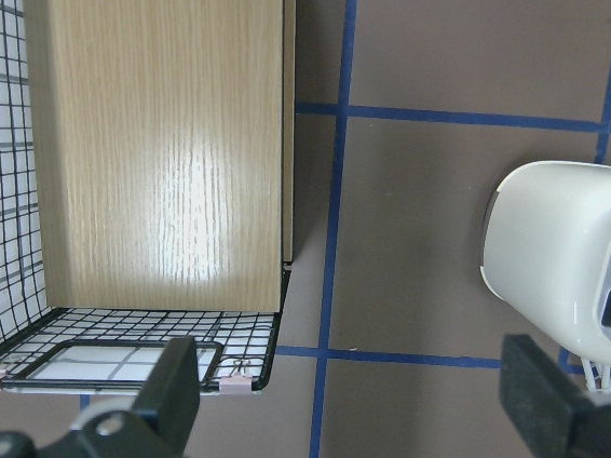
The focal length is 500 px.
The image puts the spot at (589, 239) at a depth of 316 millimetres.
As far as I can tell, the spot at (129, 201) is 392 millimetres from the camera.
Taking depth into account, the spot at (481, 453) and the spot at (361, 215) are 270 millimetres apart.
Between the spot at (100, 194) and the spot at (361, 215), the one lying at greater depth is the spot at (361, 215).
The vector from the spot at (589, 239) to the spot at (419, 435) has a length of 281 millimetres.
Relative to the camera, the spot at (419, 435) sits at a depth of 501 millimetres.
